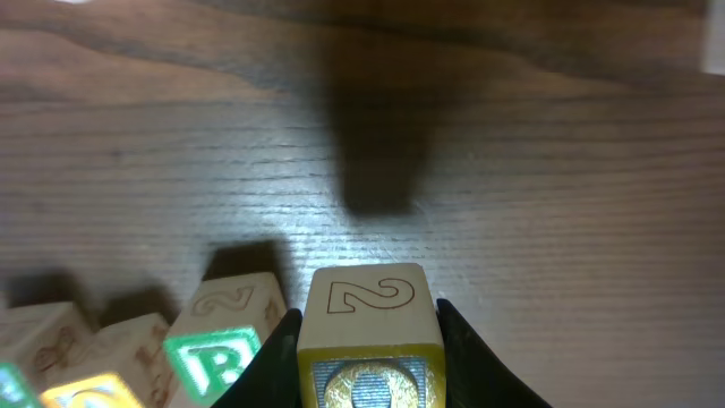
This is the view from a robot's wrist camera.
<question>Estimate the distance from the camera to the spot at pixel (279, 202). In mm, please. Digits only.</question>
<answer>128</answer>
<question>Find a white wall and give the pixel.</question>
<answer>Can't see any white wall.</answer>
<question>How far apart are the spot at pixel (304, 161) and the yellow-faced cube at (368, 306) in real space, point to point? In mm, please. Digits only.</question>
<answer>59</answer>
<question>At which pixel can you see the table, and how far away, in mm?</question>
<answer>(544, 147), 119 mm</answer>
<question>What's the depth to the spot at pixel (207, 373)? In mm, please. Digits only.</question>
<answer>118</answer>
